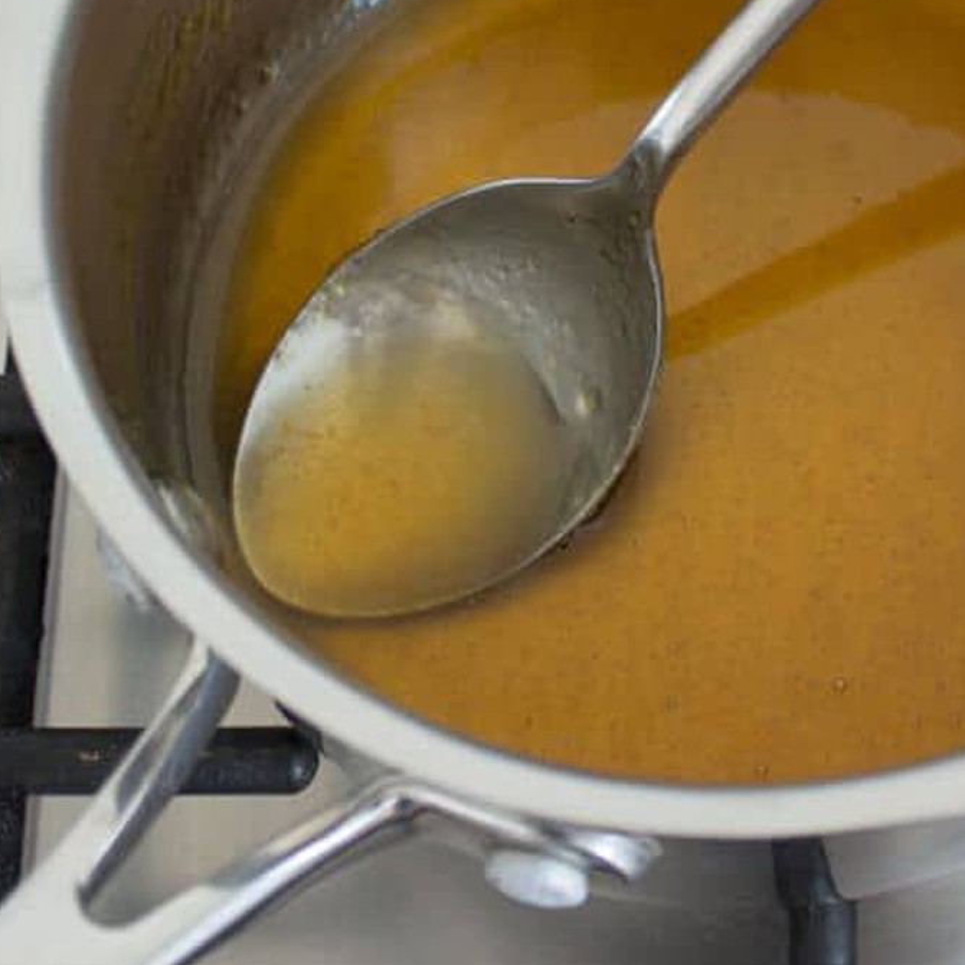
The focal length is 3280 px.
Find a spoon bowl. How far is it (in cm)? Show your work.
Position in the image: (487, 342)
Edges: (277, 594), (641, 176)
Size in the image = √((641 - 277)² + (594 - 176)²) = 554 px
Physical size ≈ 6.2 cm
Depth = focal length × physical size / size in the image = 3280 × 6.2 / 554 = 36.7 cm
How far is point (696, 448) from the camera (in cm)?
36.5
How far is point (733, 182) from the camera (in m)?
0.388
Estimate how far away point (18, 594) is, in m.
0.340
